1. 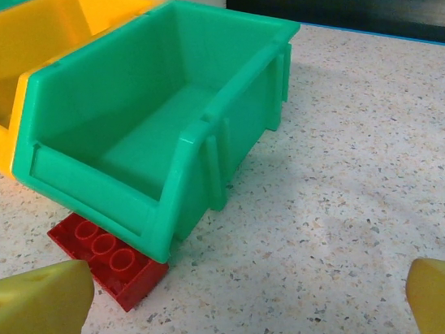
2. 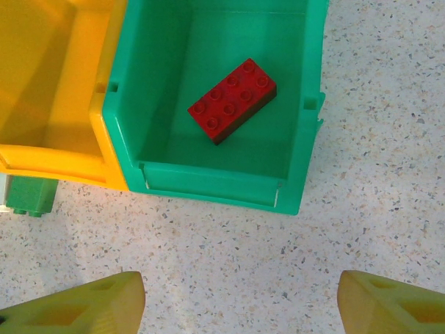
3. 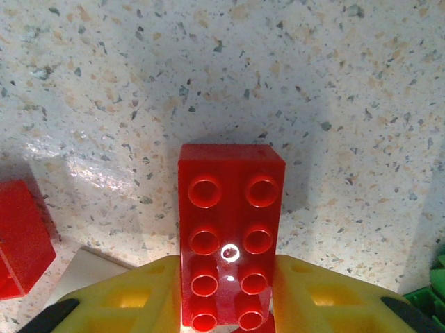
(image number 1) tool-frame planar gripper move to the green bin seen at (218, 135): left: 1.5 cm / up: 0.7 cm
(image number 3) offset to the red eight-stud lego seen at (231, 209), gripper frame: right: 0.1 cm / up: 2.5 cm / back: 0.0 cm
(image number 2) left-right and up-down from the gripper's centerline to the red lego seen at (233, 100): left: 0.4 cm / up: 3.0 cm
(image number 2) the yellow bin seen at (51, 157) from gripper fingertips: 17.8 cm
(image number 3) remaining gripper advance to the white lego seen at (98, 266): 0.8 cm
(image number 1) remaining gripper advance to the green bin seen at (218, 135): 9.2 cm
